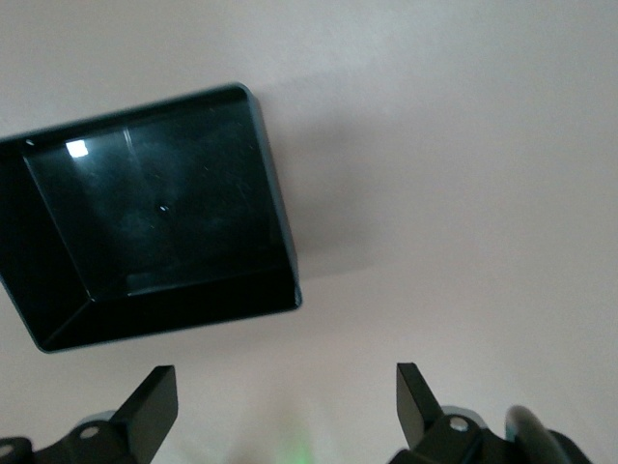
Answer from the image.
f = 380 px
1. Estimate depth: the box located at (x=145, y=222). Give it in cm. Round it.
49 cm
2. Which of these is closer to the viewer: the surface at (x=172, y=341) or the surface at (x=295, y=171)?
the surface at (x=295, y=171)
3. Of the surface at (x=458, y=72) and the surface at (x=145, y=423), which one is farther from the camera?
the surface at (x=458, y=72)
4. Estimate the distance from the camera to the surface at (x=397, y=121). Give it in cm. Round it.
44 cm
5. Can you tell how far the surface at (x=47, y=281) is from the camera? Give it in cm. Round it.
47 cm
6. Would you say the surface at (x=506, y=207) sits under 32 cm away from the camera? Yes or no?
no
7. what is distance between the surface at (x=172, y=341) and the box located at (x=145, y=222)
Give it in cm. Round it.
19 cm
